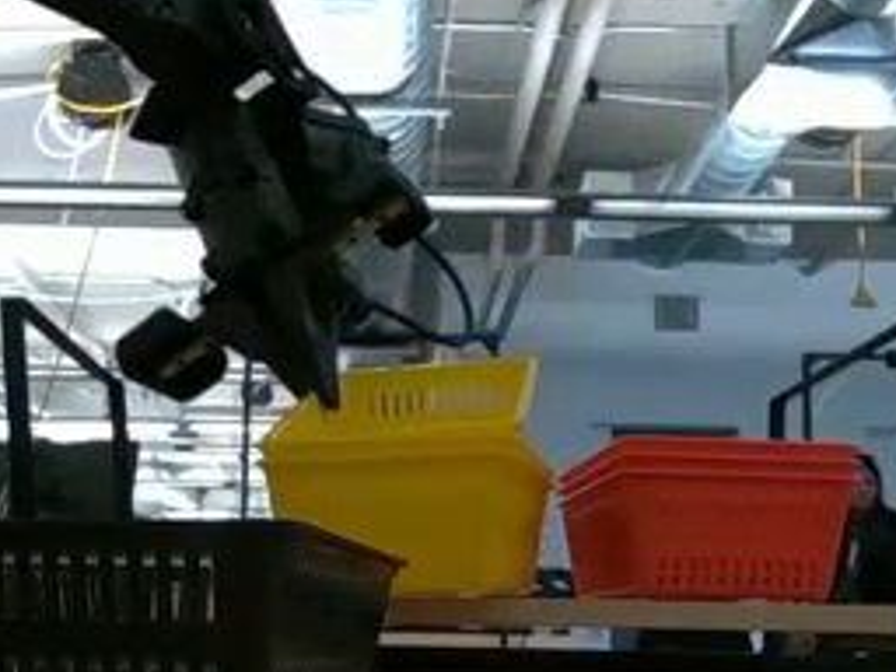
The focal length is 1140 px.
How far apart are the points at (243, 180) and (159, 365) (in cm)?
11.3
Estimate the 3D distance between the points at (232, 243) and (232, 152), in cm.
6.0
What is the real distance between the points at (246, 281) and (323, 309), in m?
0.044
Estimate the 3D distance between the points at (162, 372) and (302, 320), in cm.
10.6
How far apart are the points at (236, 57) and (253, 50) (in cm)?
1.1
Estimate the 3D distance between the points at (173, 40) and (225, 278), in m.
0.136
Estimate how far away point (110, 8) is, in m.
0.613
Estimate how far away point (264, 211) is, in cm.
59.9
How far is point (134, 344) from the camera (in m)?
0.622
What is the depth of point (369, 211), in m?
0.596
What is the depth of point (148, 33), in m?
0.627
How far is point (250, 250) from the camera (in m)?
0.607
